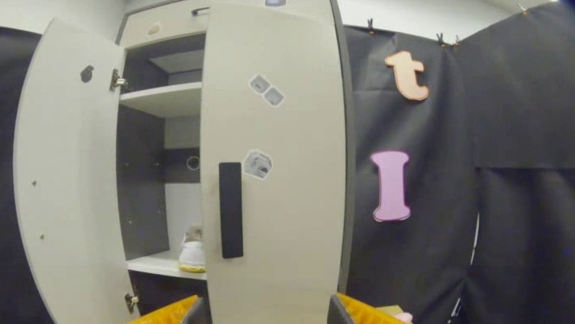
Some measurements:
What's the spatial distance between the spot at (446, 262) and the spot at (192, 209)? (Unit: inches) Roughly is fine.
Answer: 43 inches
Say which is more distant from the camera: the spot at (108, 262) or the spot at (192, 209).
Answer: the spot at (192, 209)
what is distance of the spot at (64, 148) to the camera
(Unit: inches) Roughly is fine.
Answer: 13 inches
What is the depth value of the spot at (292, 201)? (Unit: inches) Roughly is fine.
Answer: 17 inches
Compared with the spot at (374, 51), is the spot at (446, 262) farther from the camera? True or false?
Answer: false
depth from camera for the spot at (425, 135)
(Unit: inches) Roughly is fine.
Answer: 39 inches
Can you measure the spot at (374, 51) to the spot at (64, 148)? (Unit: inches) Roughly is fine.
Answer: 48 inches
